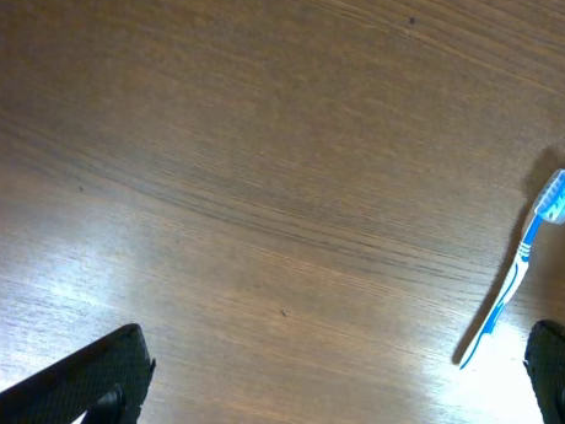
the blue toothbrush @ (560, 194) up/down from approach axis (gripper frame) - 45 millimetres down
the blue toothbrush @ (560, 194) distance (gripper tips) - 242 millimetres
